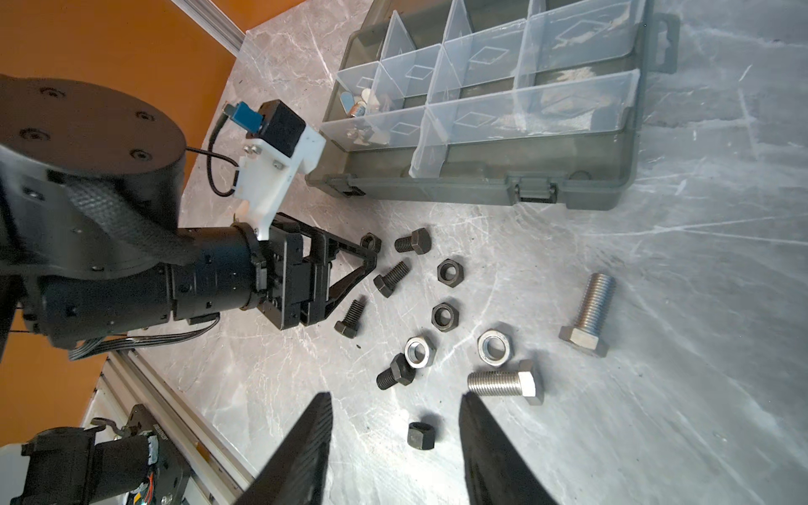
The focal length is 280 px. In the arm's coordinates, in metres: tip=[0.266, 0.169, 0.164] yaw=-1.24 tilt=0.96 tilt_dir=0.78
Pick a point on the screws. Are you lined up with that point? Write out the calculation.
Screws: at (392, 278)
Spot straight below the gripper: (489, 380)
Error right in the picture ≈ -0.083 m
Error up in the picture ≈ 0.082 m
Picture right, in the arm's axes = (cos(yaw), sin(yaw)) = (cos(-1.24), sin(-1.24)) = (0.325, -0.946)
Picture up, in the arm's axes = (-sin(yaw), cos(yaw)) = (0.946, 0.325)
Move = error right × picture right + error up × picture up = -0.083 × (0.325, -0.946) + 0.082 × (0.946, 0.325) = (0.051, 0.105) m
Target = tip + move = (0.266, 0.169) + (0.051, 0.105) = (0.317, 0.274) m
Distance to move = √(0.051² + 0.105²) = 0.117 m
Lined up (within 0.02 m)? 0.117 ≥ 0.02, so no
